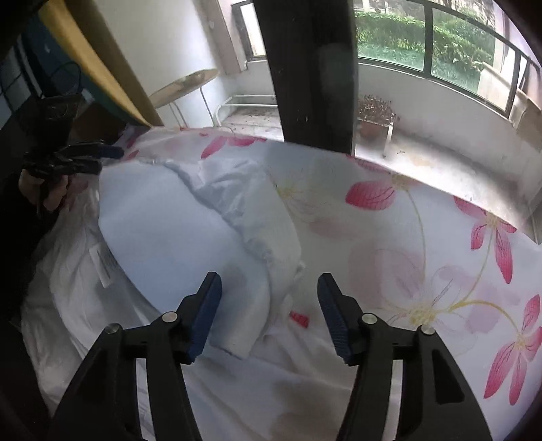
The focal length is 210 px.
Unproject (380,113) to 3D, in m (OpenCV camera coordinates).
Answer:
(0.717, -0.727, 1.084)

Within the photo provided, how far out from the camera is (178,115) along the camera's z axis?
1193 millimetres

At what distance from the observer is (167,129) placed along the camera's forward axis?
0.987 feet

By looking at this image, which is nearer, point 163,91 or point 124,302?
point 124,302

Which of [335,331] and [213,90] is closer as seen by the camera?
[335,331]

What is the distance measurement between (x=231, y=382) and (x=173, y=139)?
307mm

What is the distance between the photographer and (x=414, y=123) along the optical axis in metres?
1.104

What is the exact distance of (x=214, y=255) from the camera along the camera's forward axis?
0.131 metres

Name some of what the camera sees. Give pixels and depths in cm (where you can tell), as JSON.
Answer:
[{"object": "yellow curtain", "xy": [91, 58]}, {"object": "white sheet", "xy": [423, 244], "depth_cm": 11.4}, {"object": "curved balcony windows", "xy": [440, 44]}, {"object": "pale blue garment", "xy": [176, 231], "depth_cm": 14.6}]

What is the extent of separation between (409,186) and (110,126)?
24.62 inches

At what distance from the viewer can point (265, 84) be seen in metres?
1.540

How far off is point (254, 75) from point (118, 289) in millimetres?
1940

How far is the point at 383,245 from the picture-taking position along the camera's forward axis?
0.122 meters

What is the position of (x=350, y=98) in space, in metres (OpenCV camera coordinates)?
(0.096, -0.151, 0.204)

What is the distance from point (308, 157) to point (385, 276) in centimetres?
12.3

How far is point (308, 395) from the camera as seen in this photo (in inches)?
3.31

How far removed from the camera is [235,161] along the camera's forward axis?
19.8 centimetres

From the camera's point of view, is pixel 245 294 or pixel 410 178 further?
pixel 410 178
